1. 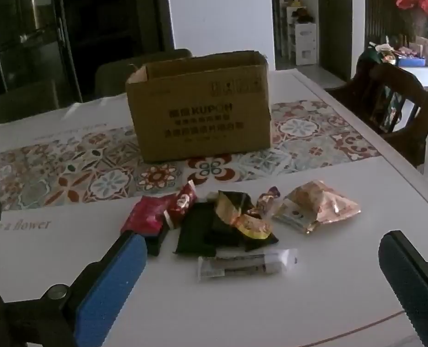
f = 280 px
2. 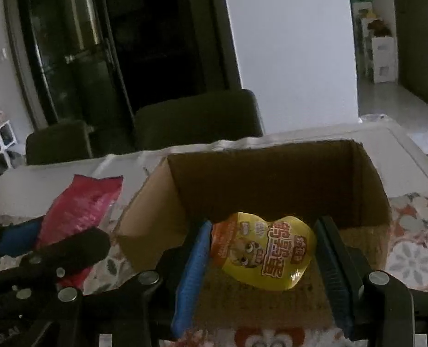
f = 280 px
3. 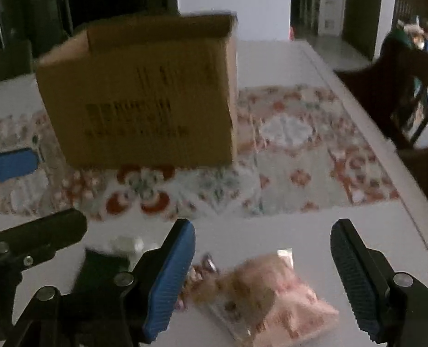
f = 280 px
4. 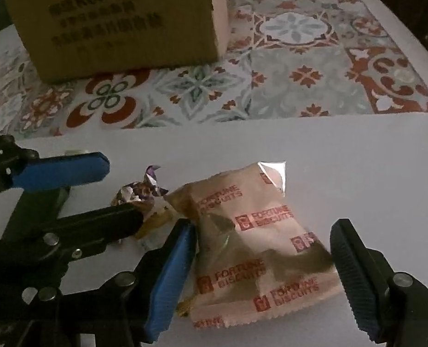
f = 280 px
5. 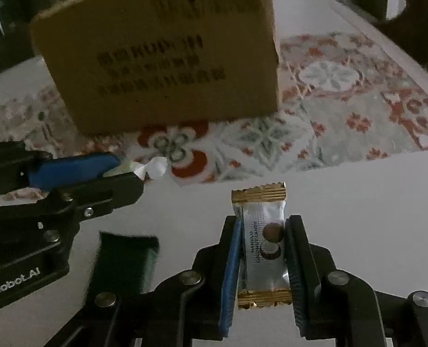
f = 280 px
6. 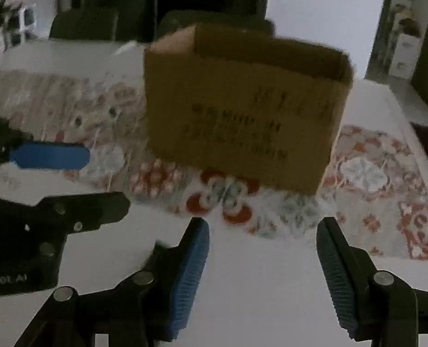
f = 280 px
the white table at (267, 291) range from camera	9.6 inches
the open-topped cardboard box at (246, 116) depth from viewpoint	11.6 inches
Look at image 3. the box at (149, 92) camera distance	10.7 inches
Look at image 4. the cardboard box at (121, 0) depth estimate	7.8 inches
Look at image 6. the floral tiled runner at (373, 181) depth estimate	14.0 inches
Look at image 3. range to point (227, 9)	51.1 inches
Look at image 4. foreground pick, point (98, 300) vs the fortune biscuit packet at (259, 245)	point (98, 300)
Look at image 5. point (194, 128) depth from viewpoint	11.2 inches
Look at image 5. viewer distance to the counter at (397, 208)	6.8 inches
